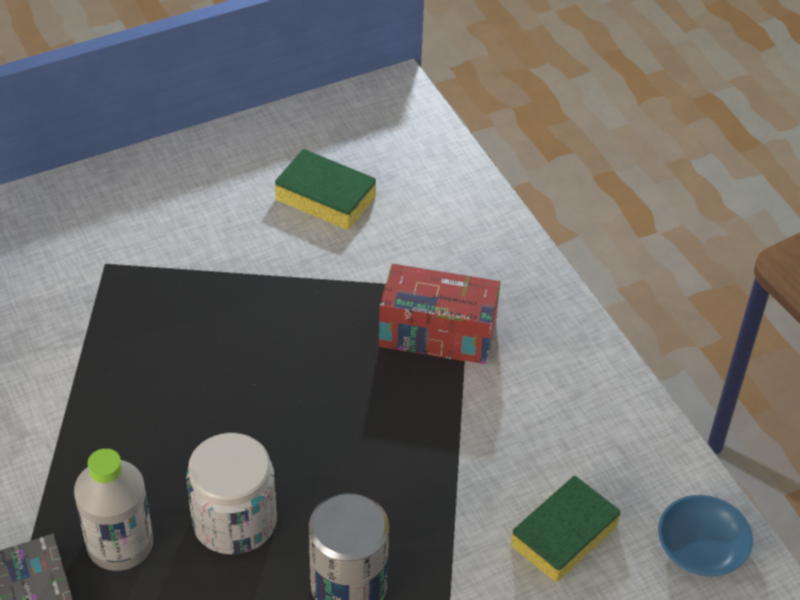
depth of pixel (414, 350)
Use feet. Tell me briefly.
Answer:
The estimated depth of pixel (414, 350) from the camera is 5.7 feet.
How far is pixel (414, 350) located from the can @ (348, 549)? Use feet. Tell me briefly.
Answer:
The distance of pixel (414, 350) from the can @ (348, 549) is about 1.1 feet.
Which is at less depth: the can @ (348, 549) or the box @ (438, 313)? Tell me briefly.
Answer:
Weighing the can @ (348, 549) against the box @ (438, 313) for camera distance, the nearer is the can.
